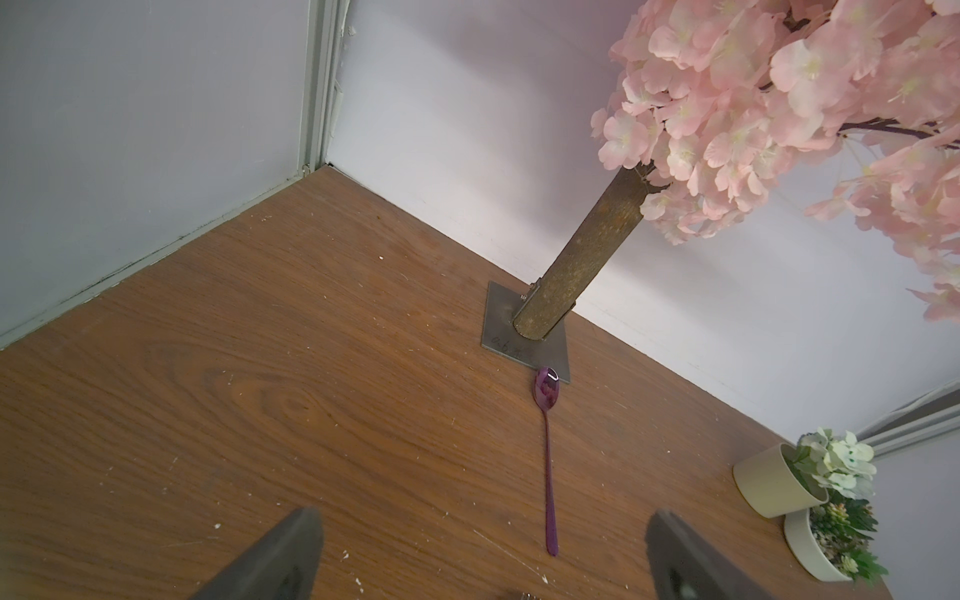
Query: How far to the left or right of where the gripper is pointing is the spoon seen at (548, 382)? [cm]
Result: right: 9.4 cm
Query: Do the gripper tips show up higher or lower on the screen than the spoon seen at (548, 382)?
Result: lower
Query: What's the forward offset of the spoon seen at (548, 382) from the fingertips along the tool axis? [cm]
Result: 32.3 cm
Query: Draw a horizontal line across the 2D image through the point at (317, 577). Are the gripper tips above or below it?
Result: above
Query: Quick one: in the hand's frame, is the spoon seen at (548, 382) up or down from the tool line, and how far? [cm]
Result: down: 18.9 cm
